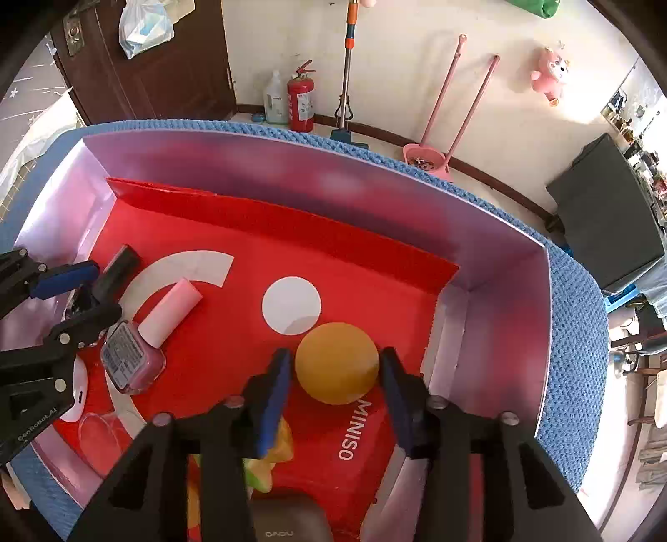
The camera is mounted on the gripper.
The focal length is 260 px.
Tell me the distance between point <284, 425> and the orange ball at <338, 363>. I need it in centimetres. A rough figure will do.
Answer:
4 centimetres
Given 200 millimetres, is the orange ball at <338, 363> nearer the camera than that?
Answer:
yes
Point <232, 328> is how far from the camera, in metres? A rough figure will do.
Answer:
0.13 metres
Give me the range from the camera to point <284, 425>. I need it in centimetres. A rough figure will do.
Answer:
10 centimetres
